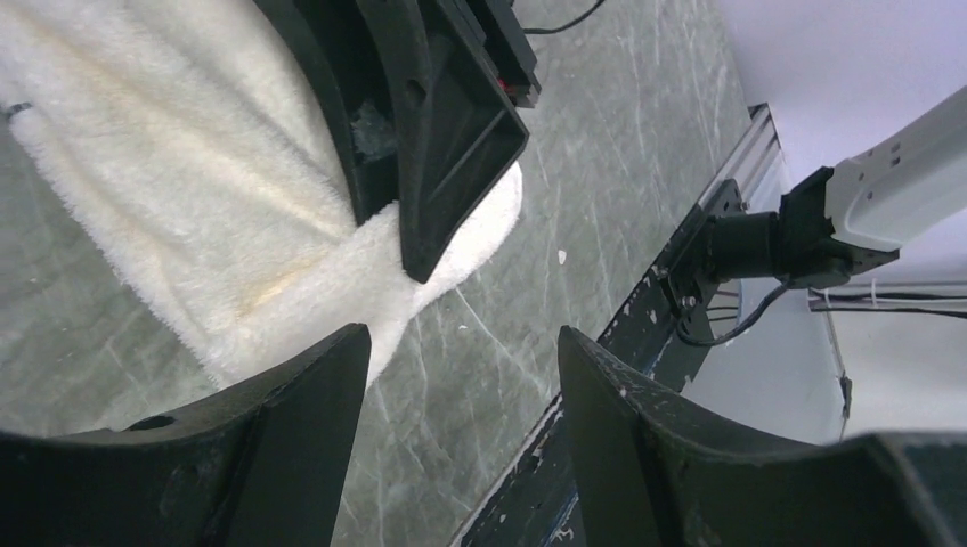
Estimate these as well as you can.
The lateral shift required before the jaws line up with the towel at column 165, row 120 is 0.108 m left.
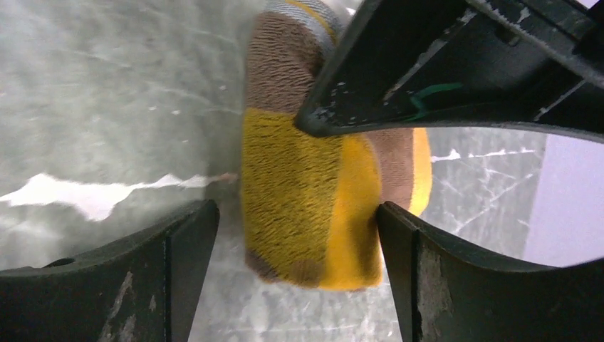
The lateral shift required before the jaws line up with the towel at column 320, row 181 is 0.011 m right.
